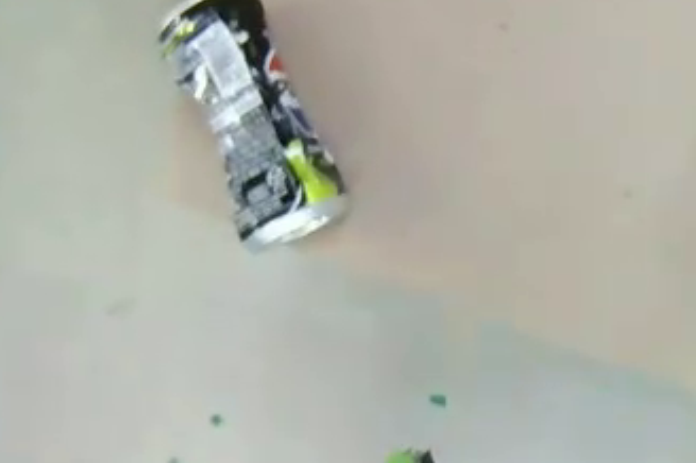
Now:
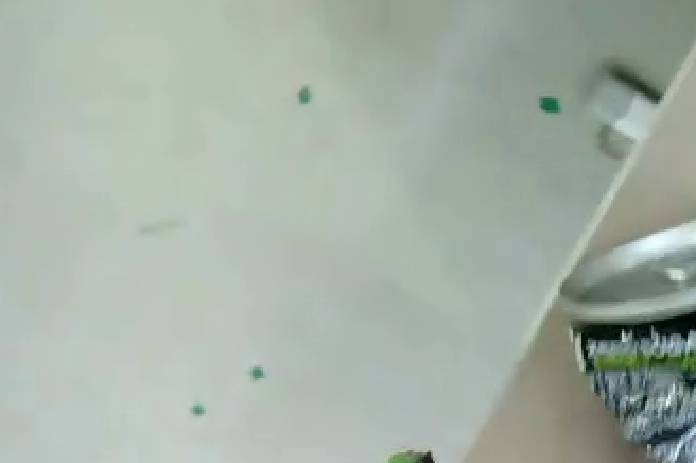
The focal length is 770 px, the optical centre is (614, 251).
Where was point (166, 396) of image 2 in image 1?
[145, 456]
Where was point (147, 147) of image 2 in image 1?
[102, 241]
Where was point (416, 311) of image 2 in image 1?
[338, 339]
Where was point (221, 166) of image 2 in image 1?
[163, 246]
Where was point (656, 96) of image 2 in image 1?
hidden
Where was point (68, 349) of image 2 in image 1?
[59, 430]
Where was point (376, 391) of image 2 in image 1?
[317, 417]
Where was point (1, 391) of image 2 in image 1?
out of view
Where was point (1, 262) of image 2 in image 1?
out of view
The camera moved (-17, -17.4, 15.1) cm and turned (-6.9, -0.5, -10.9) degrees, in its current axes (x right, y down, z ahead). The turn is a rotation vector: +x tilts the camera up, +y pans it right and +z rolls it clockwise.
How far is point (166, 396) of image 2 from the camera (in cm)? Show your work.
In image 1: (145, 456)
Lens distortion: too large to triangulate
Estimated depth ≈ 109.2 cm
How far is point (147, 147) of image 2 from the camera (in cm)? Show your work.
In image 1: (102, 241)
Lens distortion: too large to triangulate
Estimated depth ≈ 100.4 cm
